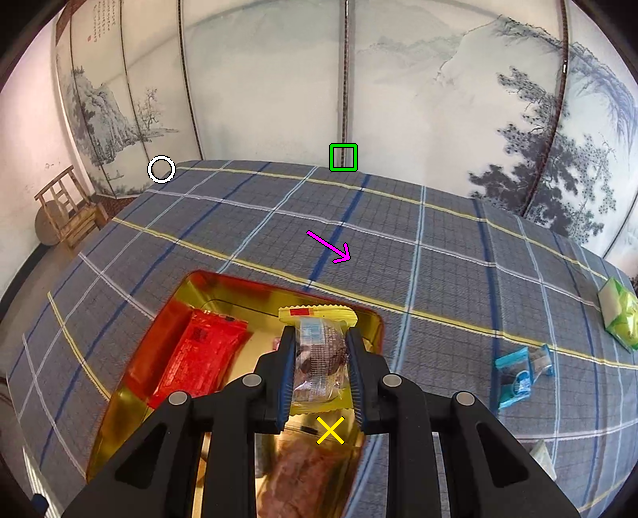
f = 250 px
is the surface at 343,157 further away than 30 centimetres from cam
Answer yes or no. yes
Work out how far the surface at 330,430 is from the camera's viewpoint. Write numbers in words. fifteen centimetres
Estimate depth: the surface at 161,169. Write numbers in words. eighty-nine centimetres
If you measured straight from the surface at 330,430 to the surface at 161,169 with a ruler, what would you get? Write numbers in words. one hundred twenty centimetres
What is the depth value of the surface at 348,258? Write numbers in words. twenty-eight centimetres
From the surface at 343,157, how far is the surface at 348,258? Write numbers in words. forty centimetres
